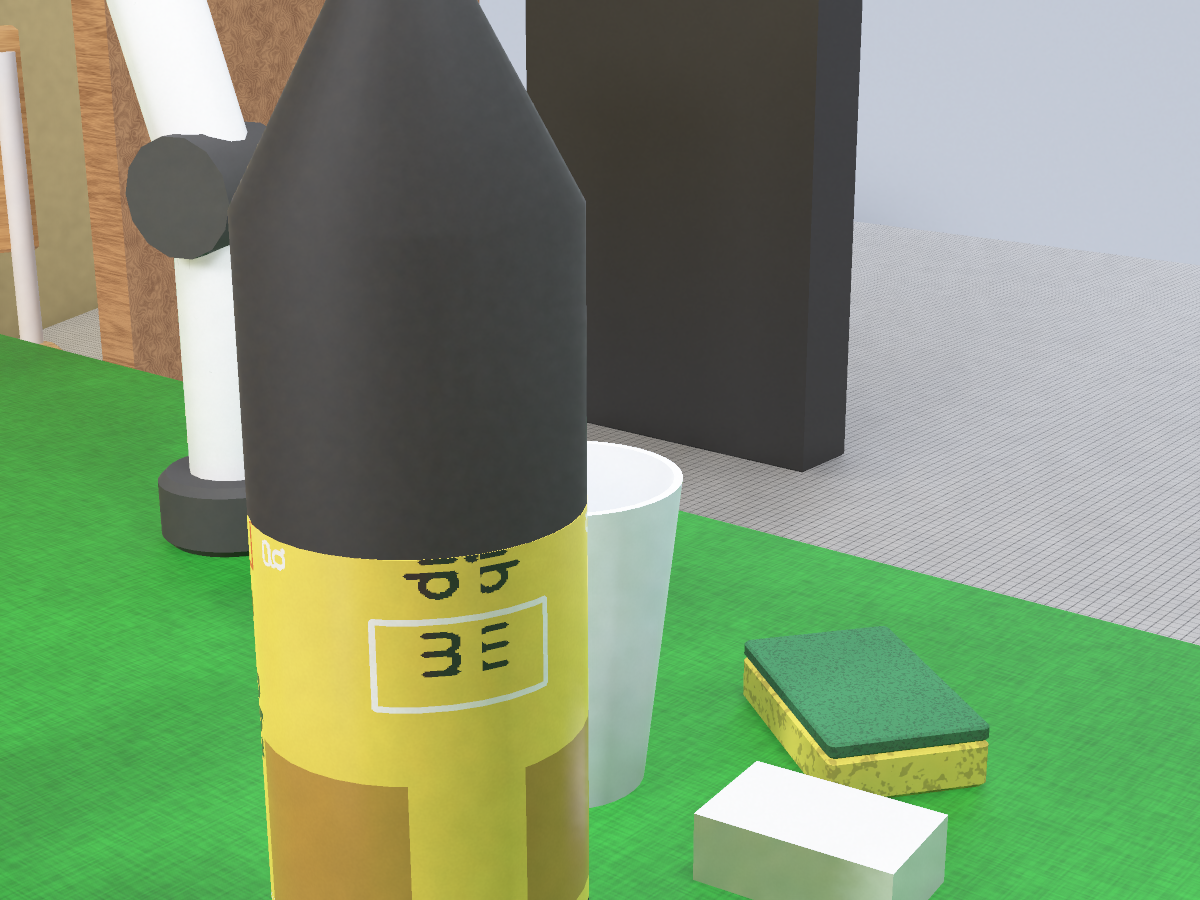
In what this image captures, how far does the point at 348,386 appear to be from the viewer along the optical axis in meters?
0.409

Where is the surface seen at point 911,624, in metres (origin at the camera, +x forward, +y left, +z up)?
(0.777, -0.137, -0.076)

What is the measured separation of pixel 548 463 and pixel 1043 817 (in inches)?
10.91

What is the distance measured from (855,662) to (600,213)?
274.0 centimetres

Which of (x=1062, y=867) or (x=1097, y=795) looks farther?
(x=1097, y=795)

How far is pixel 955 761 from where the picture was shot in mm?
628

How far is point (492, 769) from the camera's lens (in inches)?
17.40

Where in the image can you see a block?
(816, 841)

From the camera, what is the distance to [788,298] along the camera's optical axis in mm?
3138

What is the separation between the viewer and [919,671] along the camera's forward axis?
0.672 m

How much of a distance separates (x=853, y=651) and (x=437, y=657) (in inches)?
11.67

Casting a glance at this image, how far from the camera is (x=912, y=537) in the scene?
9.470ft

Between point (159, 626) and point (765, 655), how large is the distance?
0.273m

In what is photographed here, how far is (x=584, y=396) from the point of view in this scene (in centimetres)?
44.7

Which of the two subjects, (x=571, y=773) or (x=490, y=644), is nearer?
(x=490, y=644)

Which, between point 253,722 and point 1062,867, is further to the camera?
point 253,722

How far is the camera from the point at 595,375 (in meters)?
3.470

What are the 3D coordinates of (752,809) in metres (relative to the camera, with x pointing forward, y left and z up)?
(0.571, -0.049, -0.116)
